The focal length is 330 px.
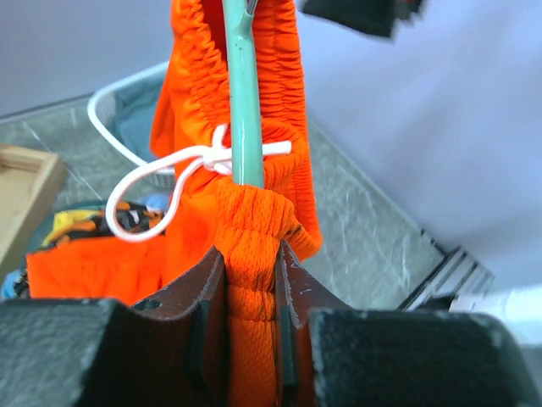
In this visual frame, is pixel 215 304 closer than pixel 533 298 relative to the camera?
Yes

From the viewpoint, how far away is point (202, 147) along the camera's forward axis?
0.171m

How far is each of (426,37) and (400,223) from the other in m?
0.373

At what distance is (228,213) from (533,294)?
0.422m

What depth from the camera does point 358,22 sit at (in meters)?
0.278

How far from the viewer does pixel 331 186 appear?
0.744 metres

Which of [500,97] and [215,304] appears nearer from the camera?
[215,304]

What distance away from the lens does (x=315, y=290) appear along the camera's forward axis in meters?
0.085

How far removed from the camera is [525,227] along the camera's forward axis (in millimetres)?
617

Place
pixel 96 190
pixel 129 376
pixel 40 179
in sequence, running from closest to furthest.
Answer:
pixel 129 376 < pixel 40 179 < pixel 96 190

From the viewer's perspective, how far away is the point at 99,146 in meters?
0.644

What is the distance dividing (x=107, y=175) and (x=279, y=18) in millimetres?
544

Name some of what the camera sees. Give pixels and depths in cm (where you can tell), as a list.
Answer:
- white drawstring (170, 174)
- waistband (251, 246): 11.4 cm

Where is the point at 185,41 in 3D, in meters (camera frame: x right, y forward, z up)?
(-0.044, 0.170, 0.085)

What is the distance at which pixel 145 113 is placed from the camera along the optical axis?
2.169 ft

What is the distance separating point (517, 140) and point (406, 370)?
0.692 meters

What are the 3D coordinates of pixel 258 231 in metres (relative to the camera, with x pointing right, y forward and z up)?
(-0.004, 0.119, -0.009)

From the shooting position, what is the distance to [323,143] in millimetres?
817
